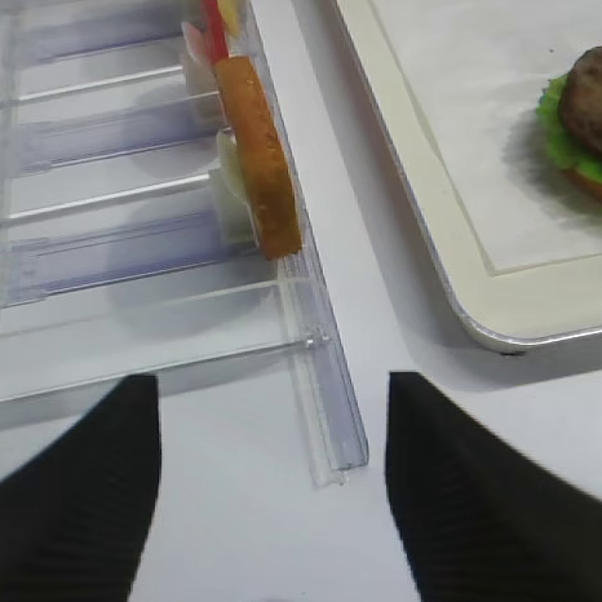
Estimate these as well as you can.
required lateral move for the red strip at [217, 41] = Left.
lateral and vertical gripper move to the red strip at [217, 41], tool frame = 1.1 in to the left; 2.3 in up.
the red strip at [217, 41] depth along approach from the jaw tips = 11.9 in.
